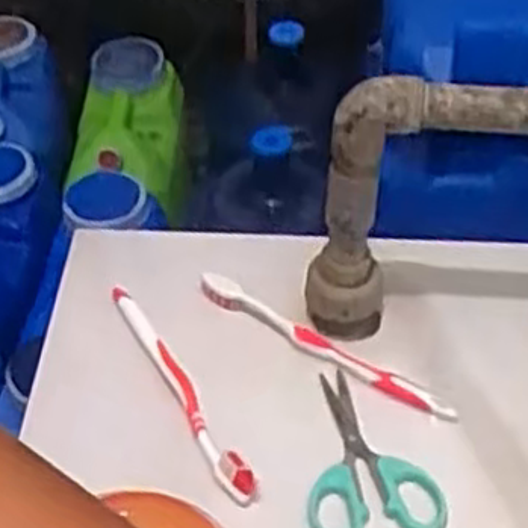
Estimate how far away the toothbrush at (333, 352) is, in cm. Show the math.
Edge pixels: (201, 280), (456, 419)
Physical span parallel to the image plane ≈ 17.5 cm
Span in the image = √((456 - 201)² + (419 - 280)²) = 290 px
Focal length ≈ 1030 px
Distance from the camera = focal length × physical span / span in the image = 1030 × 17.5 / 290 = 62.2 cm
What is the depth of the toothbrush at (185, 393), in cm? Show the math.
Edge pixels: (112, 289), (253, 502)
Physical span parallel to the image plane ≈ 15.2 cm
Span in the image = √((253 - 112)² + (502 - 289)²) = 255 px
Distance from the camera = focal length × physical span / span in the image = 1030 × 15.2 / 255 = 61.4 cm
